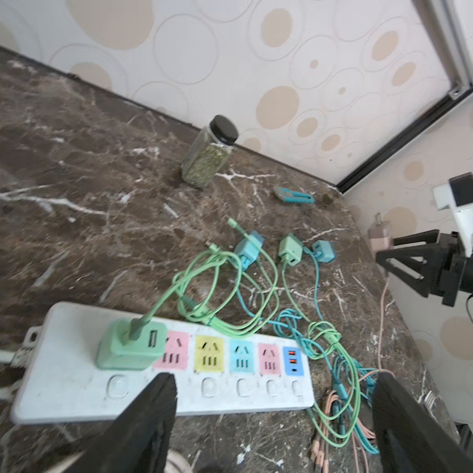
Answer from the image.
If a visual-servo error is the white power strip located at (62, 393)'s pixel position minus the pinkish-brown plug located at (378, 237)'s, does the x part of that error point left or right? Answer: Left.
Moving a pointer rightward across the image, is the pinkish-brown plug located at (378, 237) reached after the white power strip located at (62, 393)? Answer: Yes.
If the gripper visits the green plug located at (130, 346) and then comes home, is the outward part of the trip rightward as seen from the wrist camera? Answer: No.
If someone denied that the green plug located at (130, 346) is farther from the camera than the pinkish-brown plug located at (378, 237), would they be wrong or right? Answer: Right.
With pixel x increasing to the right, is the green plug located at (130, 346)'s x-coordinate minus the image centre's x positive or negative? Answer: Negative.
